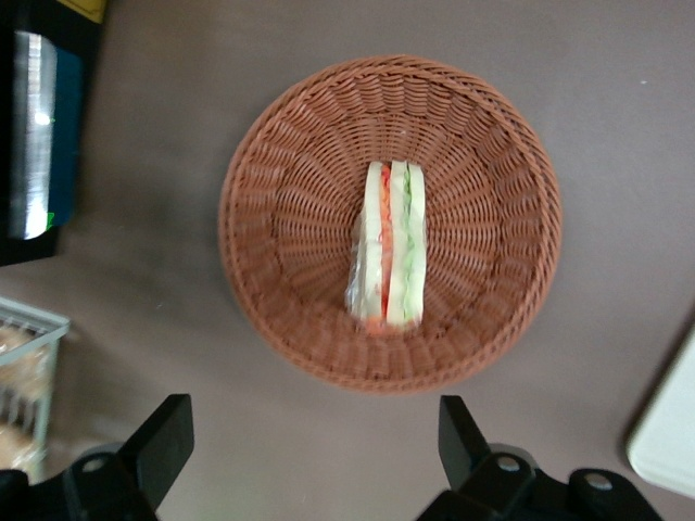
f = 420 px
Question: Which has the lower depth value, the surface at x=577, y=291 or the surface at x=51, y=458? Answer in a sentence.
Answer: Between the surface at x=577, y=291 and the surface at x=51, y=458, the lens is nearest to the surface at x=577, y=291.

Question: Does the surface at x=9, y=302 sit beyond the 0.2 metres mark from the camera?
Answer: yep

Question: Need depth of the surface at x=616, y=223 from the camera. Answer in a sentence.
Answer: Along the camera's viewing axis, the surface at x=616, y=223 is 0.39 metres out.

Question: Estimate the camera's range to the surface at x=126, y=206. Answer in a sentence.
Answer: The distance from the camera to the surface at x=126, y=206 is 0.44 metres.

